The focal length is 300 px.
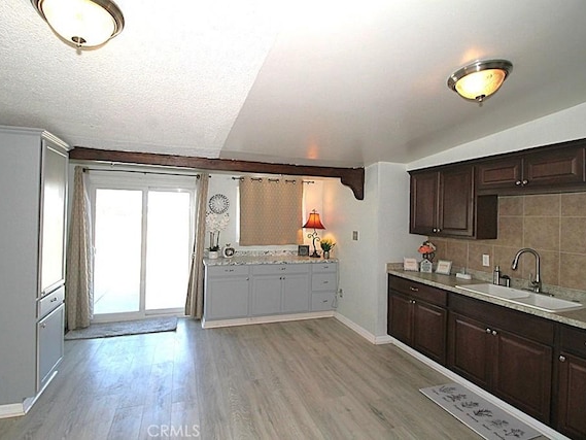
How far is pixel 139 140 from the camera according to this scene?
287 cm

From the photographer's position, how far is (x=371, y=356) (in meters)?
3.51

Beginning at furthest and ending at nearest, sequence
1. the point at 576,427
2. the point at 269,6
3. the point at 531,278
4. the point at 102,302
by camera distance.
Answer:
the point at 102,302, the point at 531,278, the point at 576,427, the point at 269,6

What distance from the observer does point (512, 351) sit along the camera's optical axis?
2481 millimetres

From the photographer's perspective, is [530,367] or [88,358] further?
[88,358]

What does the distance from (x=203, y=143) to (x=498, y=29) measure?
2395 millimetres

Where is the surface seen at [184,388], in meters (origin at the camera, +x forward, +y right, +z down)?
(2.69, -0.99, 1.53)

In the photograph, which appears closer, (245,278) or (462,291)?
(462,291)

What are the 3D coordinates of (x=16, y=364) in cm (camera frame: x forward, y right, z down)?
(223, -213, 111)

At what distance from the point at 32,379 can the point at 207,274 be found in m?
2.10

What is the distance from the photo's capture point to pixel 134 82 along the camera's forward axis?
178 cm

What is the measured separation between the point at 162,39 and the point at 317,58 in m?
0.79

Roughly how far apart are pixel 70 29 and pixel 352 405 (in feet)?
9.87

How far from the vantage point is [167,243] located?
4583mm

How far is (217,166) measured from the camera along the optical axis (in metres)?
3.56

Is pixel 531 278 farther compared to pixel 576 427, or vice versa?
pixel 531 278

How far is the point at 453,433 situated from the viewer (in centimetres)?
227

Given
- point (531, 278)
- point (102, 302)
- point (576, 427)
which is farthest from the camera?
point (102, 302)

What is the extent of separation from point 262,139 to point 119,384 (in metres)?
2.65

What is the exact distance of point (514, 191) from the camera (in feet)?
9.04

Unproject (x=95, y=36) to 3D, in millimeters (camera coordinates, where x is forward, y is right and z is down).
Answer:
(1149, -779, -720)

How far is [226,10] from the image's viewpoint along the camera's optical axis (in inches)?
48.5

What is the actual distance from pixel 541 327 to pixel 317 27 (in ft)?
8.29
